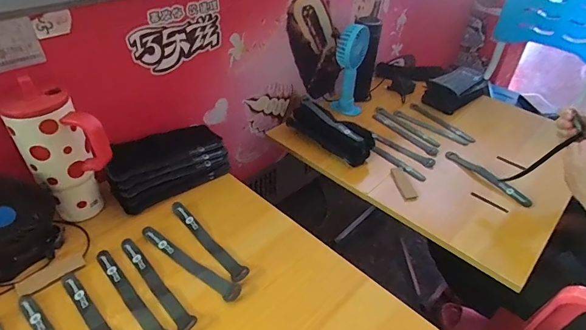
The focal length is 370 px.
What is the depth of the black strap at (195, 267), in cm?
55.5
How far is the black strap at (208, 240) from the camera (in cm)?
58.6
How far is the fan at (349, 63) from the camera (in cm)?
90.8
